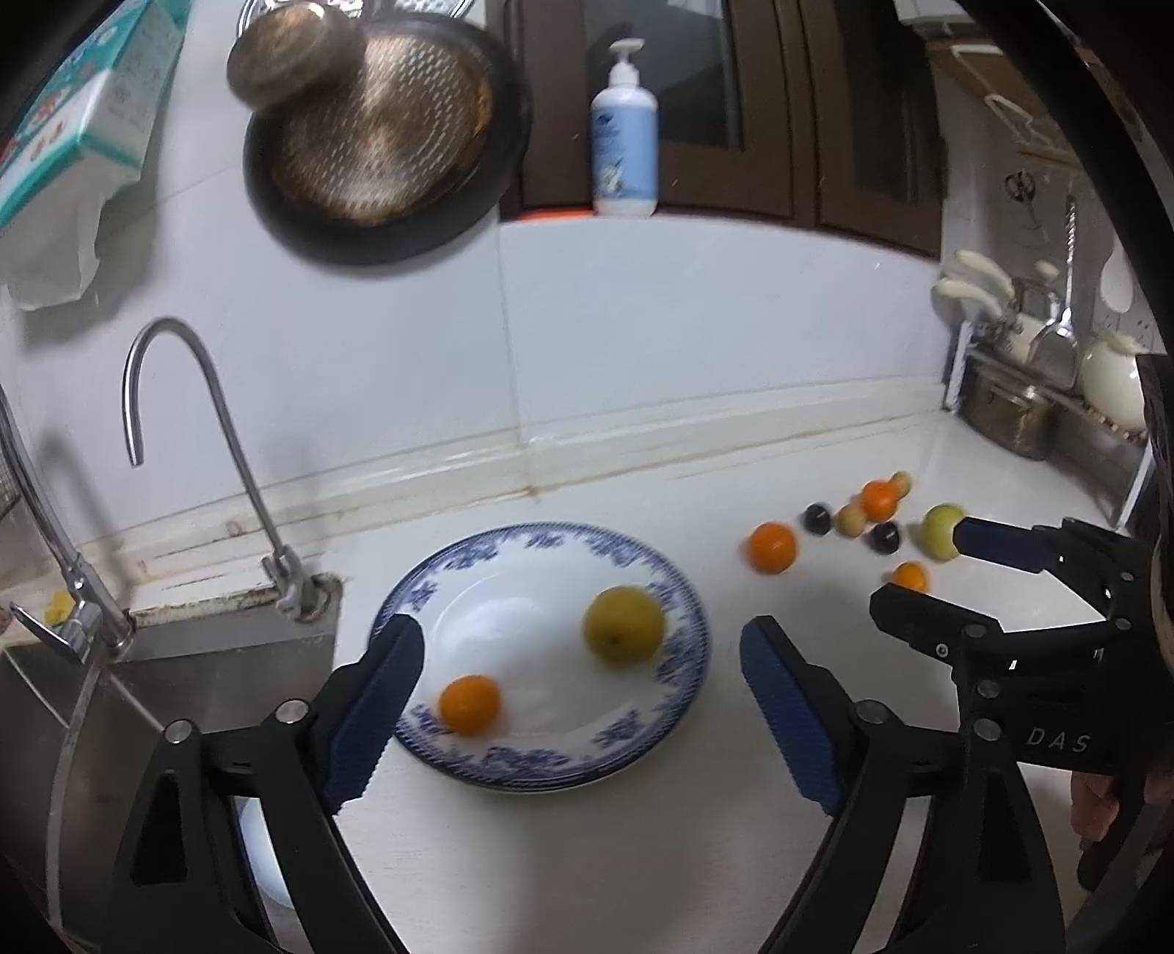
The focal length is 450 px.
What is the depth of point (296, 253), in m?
0.27
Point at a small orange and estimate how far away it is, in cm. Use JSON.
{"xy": [470, 704], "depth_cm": 21.8}
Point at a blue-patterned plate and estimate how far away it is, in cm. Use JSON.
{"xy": [499, 604], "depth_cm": 31.0}
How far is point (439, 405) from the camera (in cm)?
38.2
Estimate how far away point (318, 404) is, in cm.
34.2
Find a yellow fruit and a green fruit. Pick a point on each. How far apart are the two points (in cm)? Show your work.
Yellow fruit: at (850, 521), depth ≈ 34.4 cm
Green fruit: at (625, 617), depth ≈ 24.5 cm
Gap in the image plane ≈ 21.4 cm
Depth gap = 34.4 − 24.5 = 9.9 cm
Distance = √(gap in the image plane² + depth gap²) = √(21.4² + 9.9²) = 23.6 cm
